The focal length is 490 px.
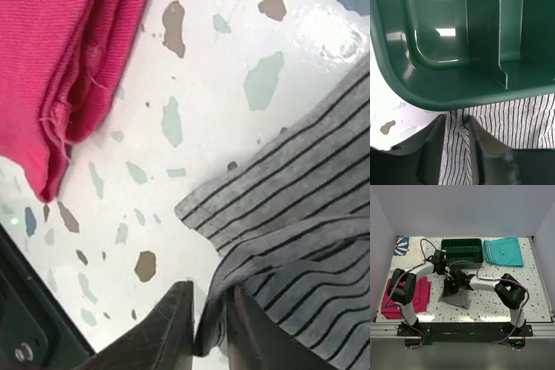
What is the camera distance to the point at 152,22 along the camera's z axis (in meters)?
0.19

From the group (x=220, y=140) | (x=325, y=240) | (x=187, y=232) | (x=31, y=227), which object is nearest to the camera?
(x=325, y=240)

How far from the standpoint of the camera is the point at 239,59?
0.17 m

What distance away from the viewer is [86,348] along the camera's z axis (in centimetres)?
29.3

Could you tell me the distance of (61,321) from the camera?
30.2 centimetres

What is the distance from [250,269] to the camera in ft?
0.53

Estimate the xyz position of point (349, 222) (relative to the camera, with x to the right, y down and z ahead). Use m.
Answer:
(0.052, 0.012, 0.149)

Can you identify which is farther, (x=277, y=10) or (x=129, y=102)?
(x=129, y=102)

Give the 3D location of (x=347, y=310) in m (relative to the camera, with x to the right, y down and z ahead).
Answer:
(0.053, 0.041, 0.154)

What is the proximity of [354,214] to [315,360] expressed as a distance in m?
0.08

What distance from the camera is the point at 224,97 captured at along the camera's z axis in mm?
178

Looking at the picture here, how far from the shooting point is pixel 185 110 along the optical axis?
193 millimetres

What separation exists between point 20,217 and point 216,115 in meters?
0.18

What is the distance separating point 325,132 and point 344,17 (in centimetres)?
3.3

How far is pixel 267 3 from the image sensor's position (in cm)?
15.8

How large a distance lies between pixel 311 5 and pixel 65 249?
0.19 metres

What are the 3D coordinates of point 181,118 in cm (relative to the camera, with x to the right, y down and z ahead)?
(-0.1, -2.6, 19.5)

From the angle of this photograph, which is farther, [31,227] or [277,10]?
[31,227]

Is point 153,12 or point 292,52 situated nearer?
point 292,52

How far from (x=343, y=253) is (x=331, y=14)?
7.3 centimetres

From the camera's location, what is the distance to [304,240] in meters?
0.16

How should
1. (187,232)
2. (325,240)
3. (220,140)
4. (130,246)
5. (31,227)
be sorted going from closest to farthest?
(325,240) < (220,140) < (187,232) < (130,246) < (31,227)
